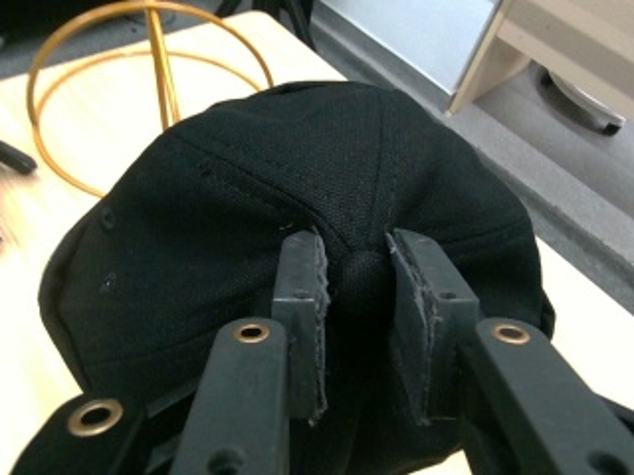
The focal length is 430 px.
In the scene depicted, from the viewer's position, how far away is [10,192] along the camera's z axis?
1.467 feet

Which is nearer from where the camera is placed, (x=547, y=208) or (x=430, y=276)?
(x=430, y=276)

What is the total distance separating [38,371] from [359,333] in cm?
35.6

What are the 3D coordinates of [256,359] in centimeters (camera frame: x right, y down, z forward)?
(-0.9, 1.8, 6.5)

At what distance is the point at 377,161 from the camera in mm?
122

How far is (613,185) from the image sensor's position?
155.8 centimetres

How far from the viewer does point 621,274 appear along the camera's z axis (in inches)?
53.15

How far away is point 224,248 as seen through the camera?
0.392ft

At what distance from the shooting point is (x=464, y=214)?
5.14 inches

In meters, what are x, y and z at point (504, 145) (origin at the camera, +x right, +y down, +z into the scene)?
(0.692, -0.341, 1.582)

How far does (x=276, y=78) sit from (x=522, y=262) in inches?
22.09

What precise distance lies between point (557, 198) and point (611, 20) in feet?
1.81

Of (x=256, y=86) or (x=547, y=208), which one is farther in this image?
(x=547, y=208)

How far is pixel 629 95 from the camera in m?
1.22

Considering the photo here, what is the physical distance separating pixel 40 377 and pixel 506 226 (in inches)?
14.97

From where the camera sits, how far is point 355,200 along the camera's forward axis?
0.367 feet

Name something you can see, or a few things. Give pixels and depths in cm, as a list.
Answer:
- round button (363, 280): 10.1 cm

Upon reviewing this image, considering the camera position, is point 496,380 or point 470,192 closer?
point 496,380
